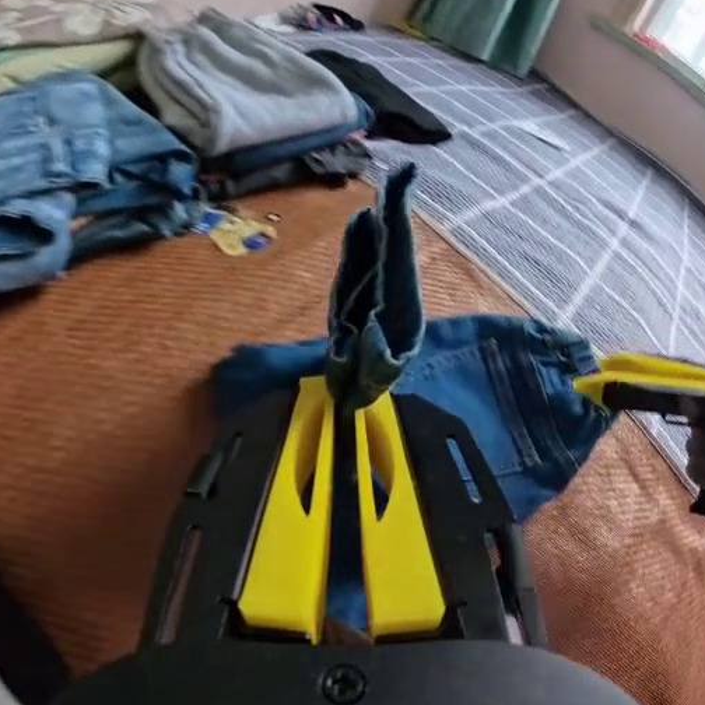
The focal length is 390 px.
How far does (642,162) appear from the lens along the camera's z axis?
2639mm

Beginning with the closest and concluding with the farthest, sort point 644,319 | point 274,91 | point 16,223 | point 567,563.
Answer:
point 16,223 → point 567,563 → point 274,91 → point 644,319

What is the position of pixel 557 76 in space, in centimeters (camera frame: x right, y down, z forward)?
(189.7, -260.5, 287.2)

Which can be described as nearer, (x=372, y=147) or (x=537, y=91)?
(x=372, y=147)

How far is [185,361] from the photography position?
0.635 metres

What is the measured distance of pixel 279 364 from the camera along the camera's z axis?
612mm

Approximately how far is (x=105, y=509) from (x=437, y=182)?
1.222m

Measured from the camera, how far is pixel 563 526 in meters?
0.666

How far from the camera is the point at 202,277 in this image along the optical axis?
745 mm

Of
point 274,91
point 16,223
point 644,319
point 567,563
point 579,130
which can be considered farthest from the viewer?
point 579,130

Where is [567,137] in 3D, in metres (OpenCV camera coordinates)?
(1.432, -1.461, 2.202)

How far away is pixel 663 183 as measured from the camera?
254.8 cm

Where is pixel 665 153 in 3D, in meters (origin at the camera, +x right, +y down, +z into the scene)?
(2.764, -1.825, 2.589)

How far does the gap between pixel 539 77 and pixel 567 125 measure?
108.4 cm

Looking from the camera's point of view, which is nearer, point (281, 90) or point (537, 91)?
point (281, 90)

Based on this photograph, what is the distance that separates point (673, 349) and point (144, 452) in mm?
1651

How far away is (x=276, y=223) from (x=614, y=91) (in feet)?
11.992

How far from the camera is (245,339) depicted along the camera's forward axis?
69.8cm

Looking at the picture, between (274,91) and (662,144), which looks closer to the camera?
(274,91)

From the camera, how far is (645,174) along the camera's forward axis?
247.9 centimetres

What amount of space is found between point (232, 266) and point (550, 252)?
1008mm

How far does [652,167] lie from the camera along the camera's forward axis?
2.683m

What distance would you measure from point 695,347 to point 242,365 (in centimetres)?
171.2
